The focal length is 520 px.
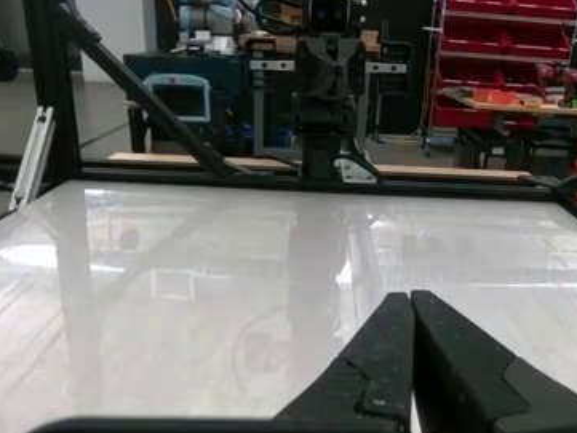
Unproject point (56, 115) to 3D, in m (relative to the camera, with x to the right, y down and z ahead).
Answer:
(-0.300, -0.131, 0.722)

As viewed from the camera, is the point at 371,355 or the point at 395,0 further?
the point at 395,0

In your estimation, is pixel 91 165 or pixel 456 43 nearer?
pixel 91 165

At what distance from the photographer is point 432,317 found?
87mm

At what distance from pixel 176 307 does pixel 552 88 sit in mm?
3212

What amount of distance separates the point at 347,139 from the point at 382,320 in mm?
666

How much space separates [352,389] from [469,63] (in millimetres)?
3787

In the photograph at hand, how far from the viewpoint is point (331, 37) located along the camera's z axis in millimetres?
553

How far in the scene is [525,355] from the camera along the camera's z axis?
1.221 feet

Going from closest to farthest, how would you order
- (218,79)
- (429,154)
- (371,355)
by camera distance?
(371,355) < (218,79) < (429,154)

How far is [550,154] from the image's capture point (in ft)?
8.906

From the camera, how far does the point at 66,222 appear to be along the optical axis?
0.601 m

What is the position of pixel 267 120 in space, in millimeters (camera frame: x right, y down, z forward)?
(-99, -499, 2748)

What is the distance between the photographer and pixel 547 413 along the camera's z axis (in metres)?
0.055

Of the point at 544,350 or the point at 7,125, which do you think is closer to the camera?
the point at 544,350

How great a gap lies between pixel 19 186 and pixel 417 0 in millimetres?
3489

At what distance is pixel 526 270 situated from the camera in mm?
505

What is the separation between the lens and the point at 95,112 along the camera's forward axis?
4.011 meters

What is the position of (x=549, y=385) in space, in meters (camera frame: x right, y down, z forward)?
(0.033, 0.022, 0.062)

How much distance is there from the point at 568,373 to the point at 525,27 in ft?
11.911

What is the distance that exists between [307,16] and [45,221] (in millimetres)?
362

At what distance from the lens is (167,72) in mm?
2708

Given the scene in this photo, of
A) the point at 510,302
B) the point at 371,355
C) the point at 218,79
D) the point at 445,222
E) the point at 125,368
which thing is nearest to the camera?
the point at 371,355
